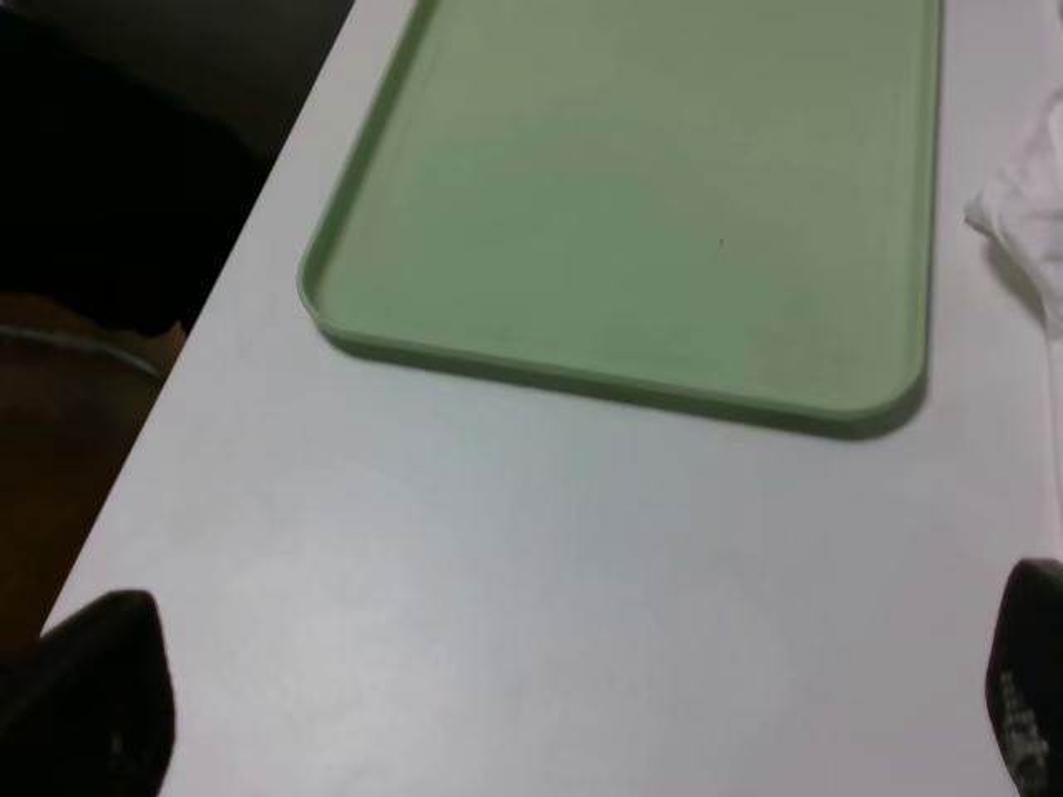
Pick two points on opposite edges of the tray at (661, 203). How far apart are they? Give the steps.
Actual size ≈ 23.9 cm
Edge pixels: (336, 189), (930, 213)
Size in pixels = sqrt((930 - 336)^2 + (213 - 189)^2) = 594 px
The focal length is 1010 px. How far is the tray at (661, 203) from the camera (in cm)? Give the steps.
Distance from the camera = focal length * actual size / size in pixels = 1010 * 23.9 / 594 = 40.6 cm
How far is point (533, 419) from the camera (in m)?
0.37
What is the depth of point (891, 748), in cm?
30.5
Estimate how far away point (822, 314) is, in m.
0.38
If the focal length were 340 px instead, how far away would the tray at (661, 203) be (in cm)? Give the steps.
Distance from the camera = focal length * actual size / size in pixels = 340 * 23.9 / 594 = 13.7 cm
